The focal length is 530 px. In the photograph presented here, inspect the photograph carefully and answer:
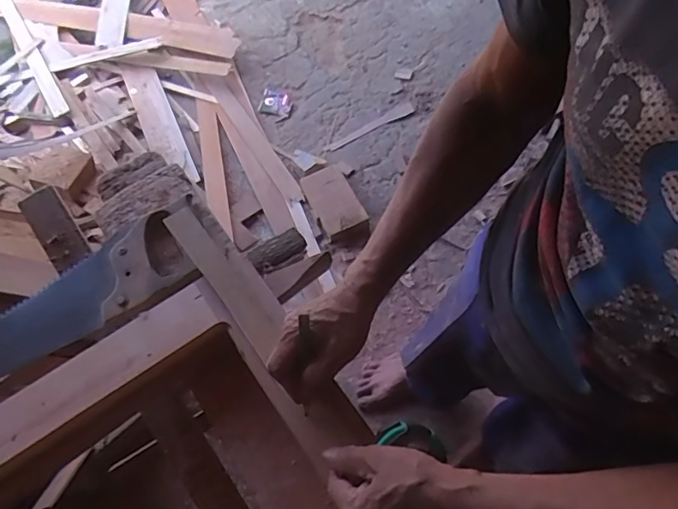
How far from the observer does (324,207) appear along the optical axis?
1.439 metres

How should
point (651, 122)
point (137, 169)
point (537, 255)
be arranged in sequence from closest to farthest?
1. point (651, 122)
2. point (537, 255)
3. point (137, 169)

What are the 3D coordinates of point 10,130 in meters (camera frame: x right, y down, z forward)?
(-1.012, -0.382, 1.637)

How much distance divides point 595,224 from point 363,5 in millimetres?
1769

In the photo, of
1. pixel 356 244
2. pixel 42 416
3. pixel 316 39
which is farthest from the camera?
pixel 316 39

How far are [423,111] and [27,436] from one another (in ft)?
4.603

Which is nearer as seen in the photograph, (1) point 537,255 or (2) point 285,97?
(1) point 537,255

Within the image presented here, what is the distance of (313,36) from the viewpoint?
182.3 centimetres

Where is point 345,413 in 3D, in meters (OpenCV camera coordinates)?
(0.006, 0.161, 0.536)

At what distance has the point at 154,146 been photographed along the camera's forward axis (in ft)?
5.263

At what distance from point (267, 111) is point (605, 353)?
4.889 ft

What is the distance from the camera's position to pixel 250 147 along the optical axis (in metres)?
1.636

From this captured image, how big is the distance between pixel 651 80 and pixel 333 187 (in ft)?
4.155

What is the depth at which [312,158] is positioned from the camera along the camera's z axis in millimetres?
1574

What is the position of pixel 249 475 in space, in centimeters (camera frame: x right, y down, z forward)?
(-10.1, 25.0, 60.3)

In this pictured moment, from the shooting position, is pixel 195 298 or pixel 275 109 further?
pixel 275 109

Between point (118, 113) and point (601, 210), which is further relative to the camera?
point (118, 113)

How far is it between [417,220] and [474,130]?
0.098 metres

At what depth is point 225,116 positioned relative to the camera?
165.5 cm

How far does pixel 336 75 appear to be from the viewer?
5.725 feet

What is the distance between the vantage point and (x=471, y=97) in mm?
447

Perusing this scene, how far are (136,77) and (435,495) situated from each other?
5.558 ft

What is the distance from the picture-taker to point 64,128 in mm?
1648
